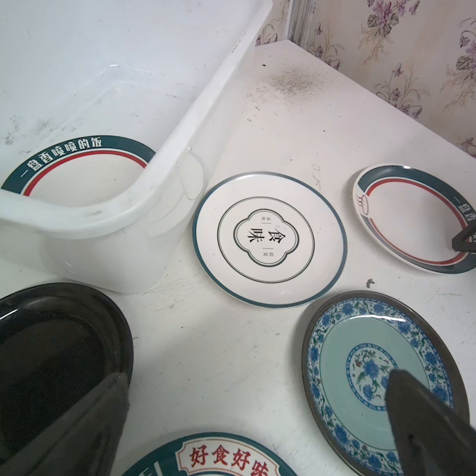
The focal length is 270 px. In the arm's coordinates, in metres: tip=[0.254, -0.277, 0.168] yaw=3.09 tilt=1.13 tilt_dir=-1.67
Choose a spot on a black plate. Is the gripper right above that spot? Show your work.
Black plate: pixel (8, 363)
Where the gripper would land: (238, 428)
Gap right in the picture ~ -0.189 m
Gap up in the picture ~ 0.040 m
Picture right, in the arm's axes = (cos(yaw), sin(yaw)) = (cos(3.09), sin(3.09)) = (-0.999, 0.052)
Picture up, in the arm's axes = (-sin(yaw), cos(yaw)) = (-0.052, -0.999)
Move = gap right * picture right + gap up * picture up = -0.189 * (-0.999, 0.052) + 0.040 * (-0.052, -0.999) = (0.187, -0.050) m
Target = tip + move = (0.254, -0.277) + (0.187, -0.050) = (0.441, -0.327) m
Distance to move = sqrt(0.187**2 + (-0.050)**2) = 0.194 m
Lined up (within 0.02 m)? 0.194 >= 0.02, so no
